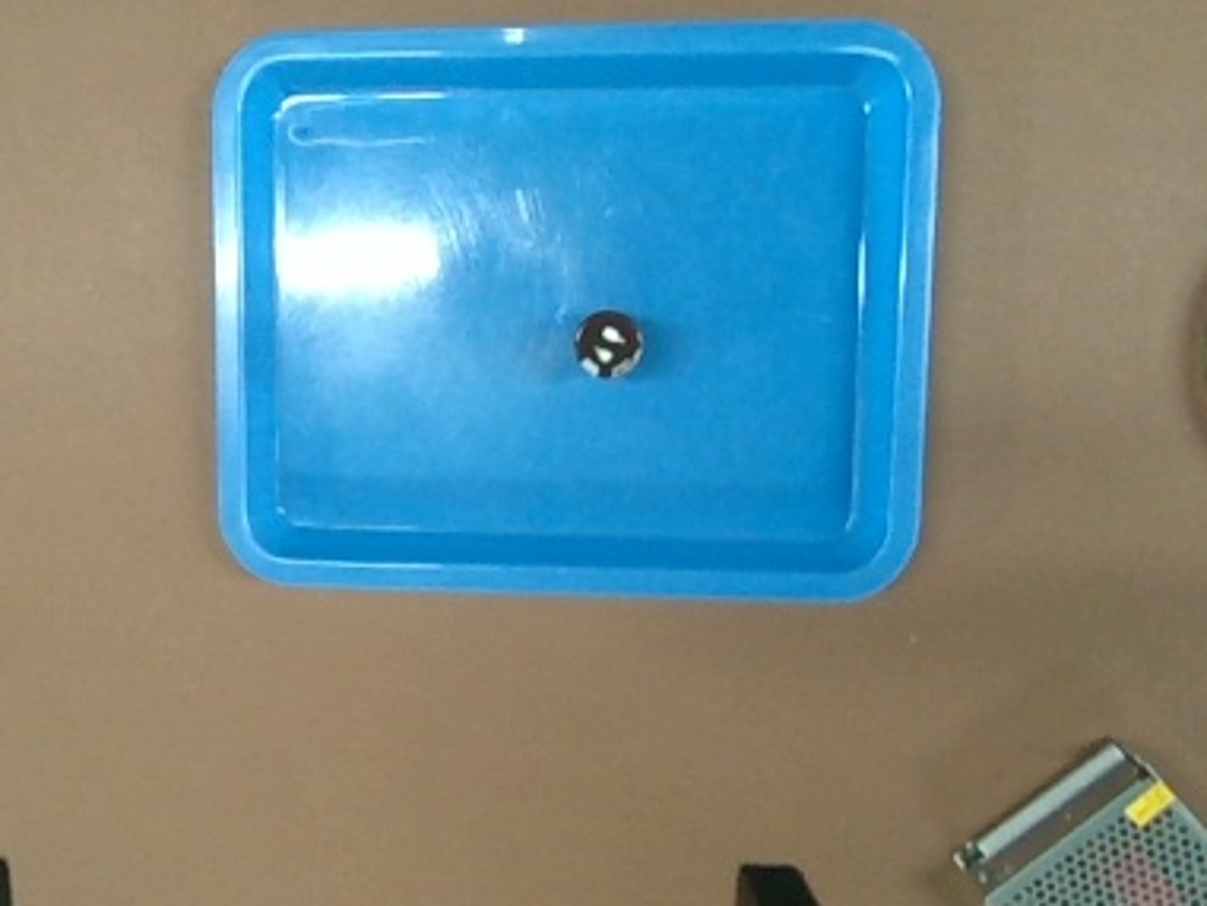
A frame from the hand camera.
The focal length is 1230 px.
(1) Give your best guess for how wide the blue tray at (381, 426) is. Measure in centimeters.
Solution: 33.4 centimeters.
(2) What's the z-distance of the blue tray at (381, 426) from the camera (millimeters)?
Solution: 617 millimeters.
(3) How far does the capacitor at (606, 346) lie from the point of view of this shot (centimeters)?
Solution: 55.1 centimeters.
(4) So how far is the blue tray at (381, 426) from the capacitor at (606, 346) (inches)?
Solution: 5.0 inches.
